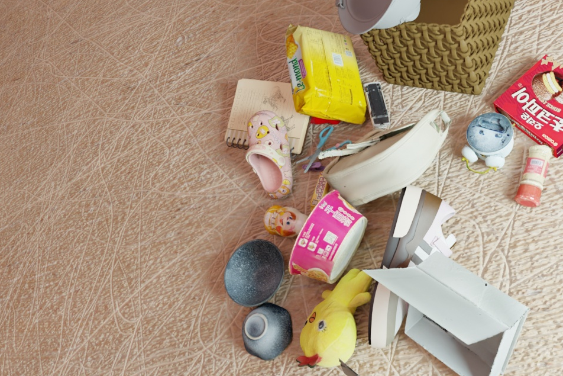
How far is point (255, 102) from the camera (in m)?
1.23
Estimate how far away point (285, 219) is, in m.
1.08
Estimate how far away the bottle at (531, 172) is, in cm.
95.3
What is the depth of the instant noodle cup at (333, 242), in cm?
100.3
